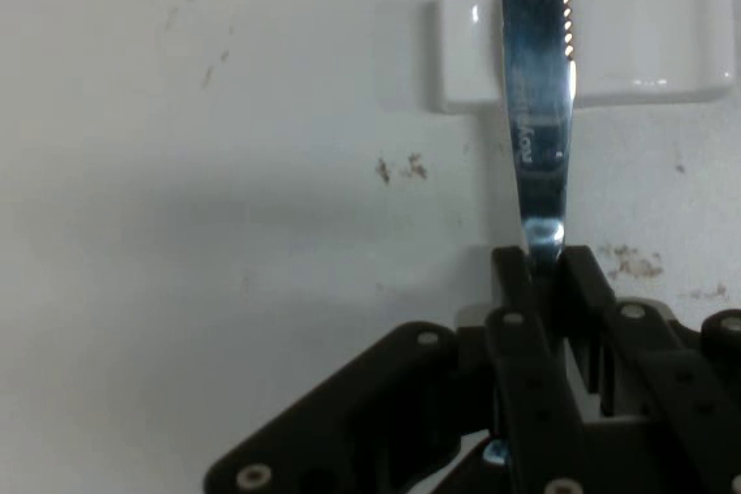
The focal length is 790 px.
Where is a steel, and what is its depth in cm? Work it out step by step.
Location: (537, 136)
Edge pixels: (505, 83), (575, 82)
Apparent size = sqrt((575 - 505)^2 + (83 - 82)^2) = 70 px
Physical size: about 1.8 cm
Distance from the camera = focal length * physical size / apparent size = 790 * 1.8 / 70 = 20.3 cm
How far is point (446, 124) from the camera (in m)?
0.218
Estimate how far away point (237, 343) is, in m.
0.222
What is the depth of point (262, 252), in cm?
22.2
